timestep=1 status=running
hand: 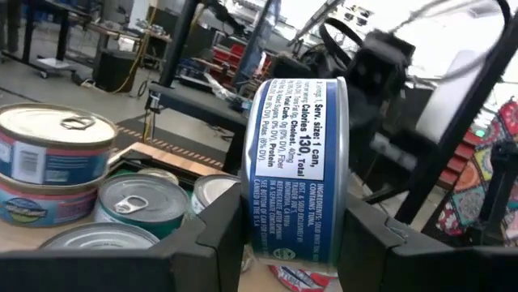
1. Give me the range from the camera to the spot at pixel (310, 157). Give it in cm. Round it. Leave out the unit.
8
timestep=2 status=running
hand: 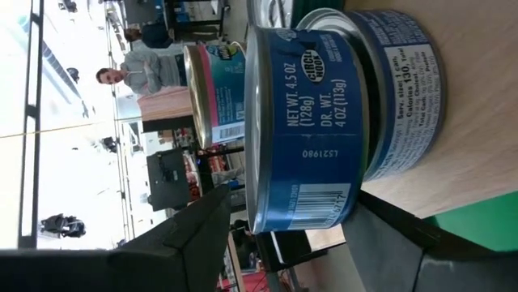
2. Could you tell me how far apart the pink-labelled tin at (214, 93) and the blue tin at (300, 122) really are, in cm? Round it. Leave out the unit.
12
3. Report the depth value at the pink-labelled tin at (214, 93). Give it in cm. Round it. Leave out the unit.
19
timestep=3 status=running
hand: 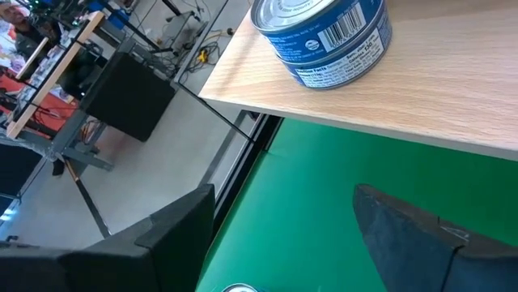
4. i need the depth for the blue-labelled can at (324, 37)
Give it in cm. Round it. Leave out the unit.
16
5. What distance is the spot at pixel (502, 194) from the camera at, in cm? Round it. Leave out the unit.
23
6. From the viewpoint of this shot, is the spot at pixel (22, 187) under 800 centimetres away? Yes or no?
Yes
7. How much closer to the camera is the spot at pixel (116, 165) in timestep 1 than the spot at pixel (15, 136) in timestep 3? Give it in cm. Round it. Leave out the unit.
154
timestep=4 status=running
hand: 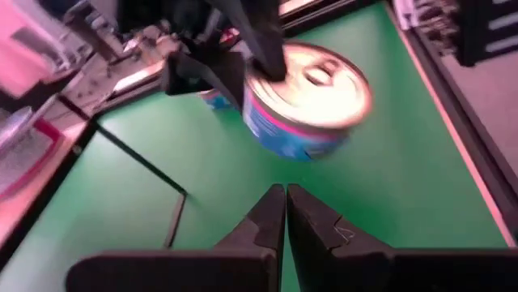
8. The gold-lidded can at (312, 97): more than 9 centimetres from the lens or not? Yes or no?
Yes
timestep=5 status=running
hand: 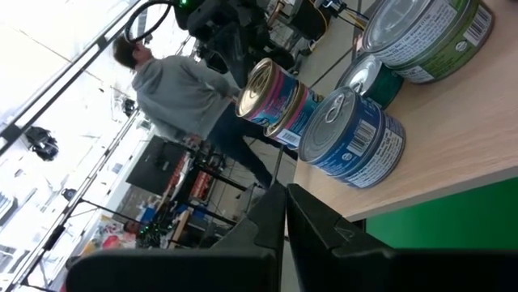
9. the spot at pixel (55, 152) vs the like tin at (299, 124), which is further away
spot at pixel (55, 152)
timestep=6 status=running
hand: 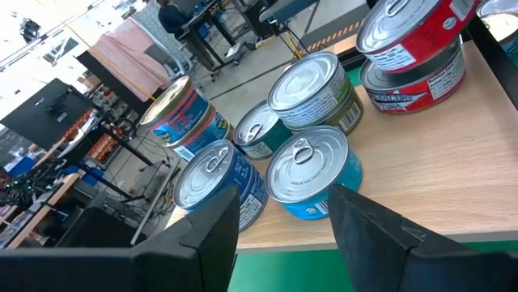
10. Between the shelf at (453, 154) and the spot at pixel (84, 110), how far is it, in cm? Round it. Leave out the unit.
323
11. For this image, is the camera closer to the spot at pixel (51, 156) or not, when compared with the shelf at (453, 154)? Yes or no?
No
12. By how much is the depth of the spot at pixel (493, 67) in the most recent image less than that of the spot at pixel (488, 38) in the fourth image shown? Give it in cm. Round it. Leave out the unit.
22
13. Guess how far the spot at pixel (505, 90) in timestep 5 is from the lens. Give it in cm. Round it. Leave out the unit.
18
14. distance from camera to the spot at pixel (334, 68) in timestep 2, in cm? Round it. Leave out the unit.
8
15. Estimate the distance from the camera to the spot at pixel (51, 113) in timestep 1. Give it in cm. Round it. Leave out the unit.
24
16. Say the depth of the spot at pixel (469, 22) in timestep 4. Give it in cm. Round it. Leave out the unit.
42
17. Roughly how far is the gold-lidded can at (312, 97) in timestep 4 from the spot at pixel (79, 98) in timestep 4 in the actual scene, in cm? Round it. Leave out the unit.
487
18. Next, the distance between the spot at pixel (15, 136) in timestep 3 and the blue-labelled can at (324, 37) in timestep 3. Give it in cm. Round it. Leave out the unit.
286
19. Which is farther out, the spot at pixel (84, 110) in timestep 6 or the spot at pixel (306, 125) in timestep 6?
spot at pixel (84, 110) in timestep 6
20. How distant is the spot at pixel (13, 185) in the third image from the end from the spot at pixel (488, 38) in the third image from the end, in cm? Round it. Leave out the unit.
66
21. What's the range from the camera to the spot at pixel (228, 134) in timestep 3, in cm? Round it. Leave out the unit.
184
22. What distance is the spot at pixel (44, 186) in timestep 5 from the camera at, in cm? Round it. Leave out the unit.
328
